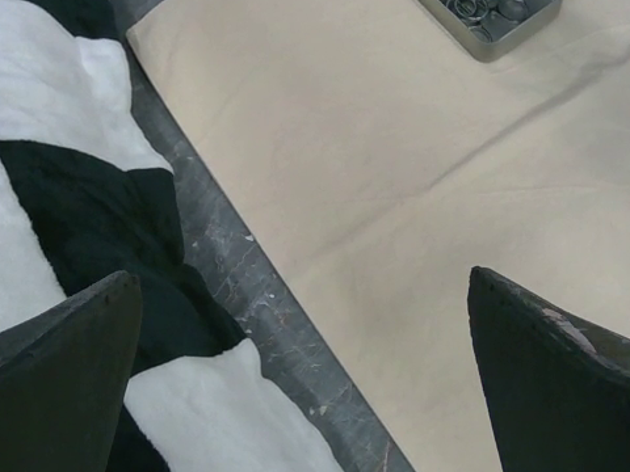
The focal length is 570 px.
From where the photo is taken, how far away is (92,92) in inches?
16.63

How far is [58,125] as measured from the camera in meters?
0.35

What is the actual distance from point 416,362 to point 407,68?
0.25m

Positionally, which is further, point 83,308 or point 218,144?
point 218,144

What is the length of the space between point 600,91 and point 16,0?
0.46 metres

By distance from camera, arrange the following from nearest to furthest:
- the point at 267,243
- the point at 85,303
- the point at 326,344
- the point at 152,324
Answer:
the point at 85,303
the point at 152,324
the point at 326,344
the point at 267,243

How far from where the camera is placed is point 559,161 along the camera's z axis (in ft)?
1.46

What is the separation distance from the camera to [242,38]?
509 mm

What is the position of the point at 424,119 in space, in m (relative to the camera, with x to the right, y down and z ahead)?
(0.091, -0.097, 0.469)

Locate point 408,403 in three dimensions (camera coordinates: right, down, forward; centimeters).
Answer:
(6.5, 11.6, 39.9)

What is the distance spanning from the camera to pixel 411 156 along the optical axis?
459 mm

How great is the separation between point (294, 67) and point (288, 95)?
0.03m

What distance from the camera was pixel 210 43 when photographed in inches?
20.07

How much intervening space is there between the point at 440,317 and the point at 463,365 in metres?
0.04

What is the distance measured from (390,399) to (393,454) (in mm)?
36

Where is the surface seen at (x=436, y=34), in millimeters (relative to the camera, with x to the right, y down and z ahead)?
(107, -178, 496)

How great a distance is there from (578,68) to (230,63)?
0.982 ft

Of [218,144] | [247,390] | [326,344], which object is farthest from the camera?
[218,144]

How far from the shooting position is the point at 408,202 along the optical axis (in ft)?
1.47

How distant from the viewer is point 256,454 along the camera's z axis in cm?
29.2

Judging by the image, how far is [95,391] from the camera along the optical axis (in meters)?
0.12

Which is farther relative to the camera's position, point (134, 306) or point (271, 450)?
point (271, 450)

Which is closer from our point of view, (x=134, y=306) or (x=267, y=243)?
(x=134, y=306)
